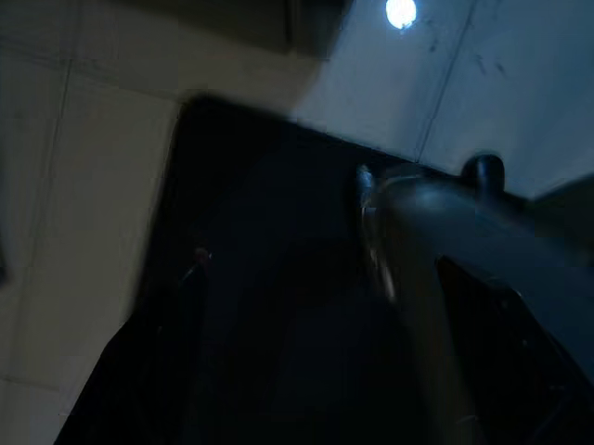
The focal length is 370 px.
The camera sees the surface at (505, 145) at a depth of 56.1 cm.
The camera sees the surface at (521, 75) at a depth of 55.0 cm.
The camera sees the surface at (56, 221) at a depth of 61.3 cm.
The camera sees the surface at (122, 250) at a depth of 61.6 cm.
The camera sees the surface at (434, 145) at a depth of 56.6 cm.
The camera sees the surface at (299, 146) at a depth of 56.8 cm.
